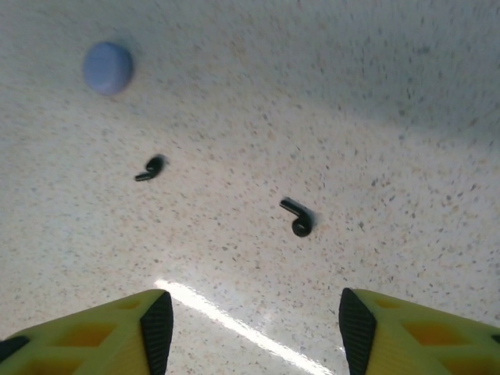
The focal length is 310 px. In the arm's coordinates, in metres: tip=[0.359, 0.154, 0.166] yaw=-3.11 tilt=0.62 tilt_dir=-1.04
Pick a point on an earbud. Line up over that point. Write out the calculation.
Earbud: at (302, 224)
Where the gripper would land: (316, 249)
Error right in the picture ≈ -0.009 m
Error up in the picture ≈ 0.019 m
Picture right, in the arm's axes = (cos(yaw), sin(yaw)) = (cos(-3.11), sin(-3.11)) = (-1.000, -0.032)
Picture up, in the arm's axes = (-sin(yaw), cos(yaw)) = (0.032, -1.000)
Move = error right × picture right + error up × picture up = -0.009 × (-1.000, -0.032) + 0.019 × (0.032, -1.000) = (0.010, -0.019) m
New position = tip + move = (0.359, 0.154) + (0.010, -0.019) = (0.369, 0.135) m
Distance to move = √(0.010² + (-0.019)²) = 0.021 m
Lined up before the move (within 0.02 m)? 0.021 ≥ 0.02, so no
